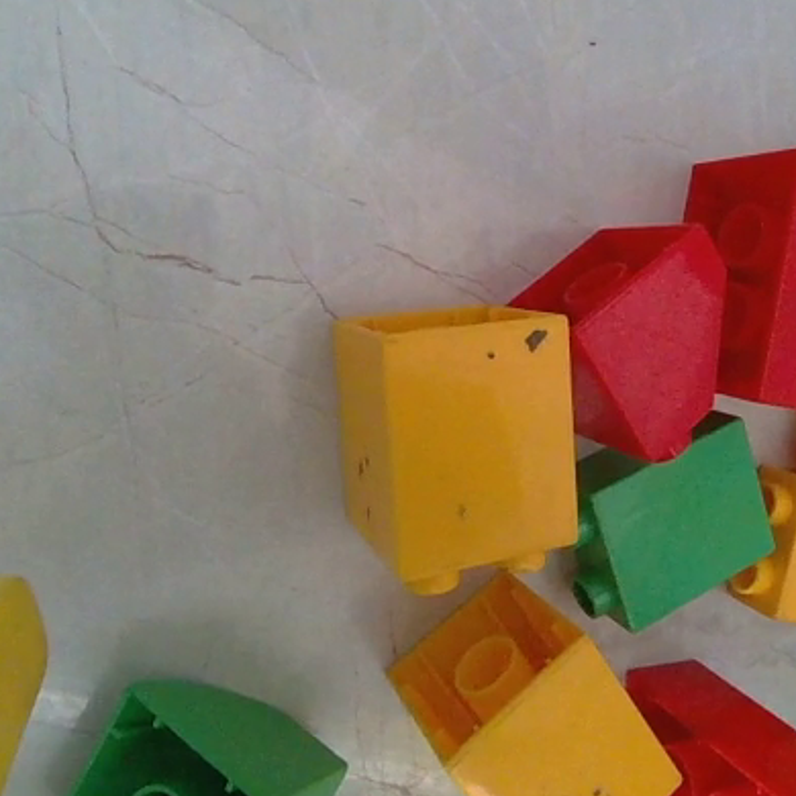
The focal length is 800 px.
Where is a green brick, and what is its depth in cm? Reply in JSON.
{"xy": [205, 756], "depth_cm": 12.1}
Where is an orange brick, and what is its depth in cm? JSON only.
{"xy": [533, 707], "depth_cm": 13.2}
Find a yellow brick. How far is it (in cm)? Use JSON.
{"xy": [452, 441], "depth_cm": 12.3}
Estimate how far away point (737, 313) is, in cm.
15.4
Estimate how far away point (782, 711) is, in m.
0.193
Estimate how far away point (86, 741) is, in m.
0.136
